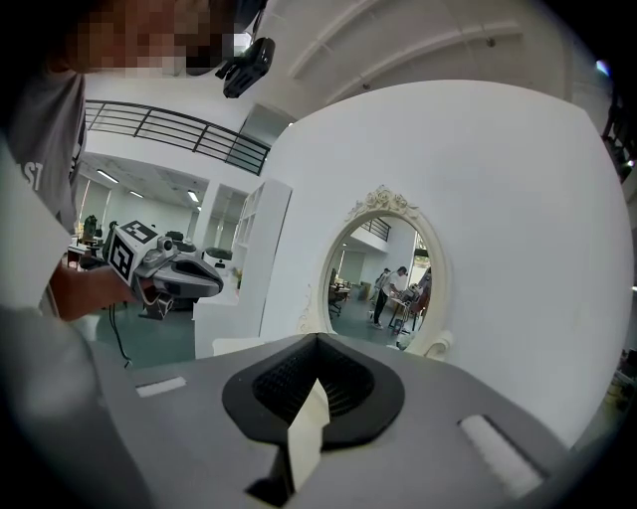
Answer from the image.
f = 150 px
Give an estimate of the distance between the surface at (365,233) and the surface at (422,131).
Answer:
517 millimetres
how far away is the surface at (298,124) from the surface at (305,187)
Answer:
1708 millimetres
quick q: the surface at (218,322) farther from cam than the surface at (259,167)? Write 1 for yes and 0 for no.
Answer:
0
quick q: the surface at (422,131) under 880 millimetres from the cam? Write 1 for yes and 0 for no.
Answer:
1
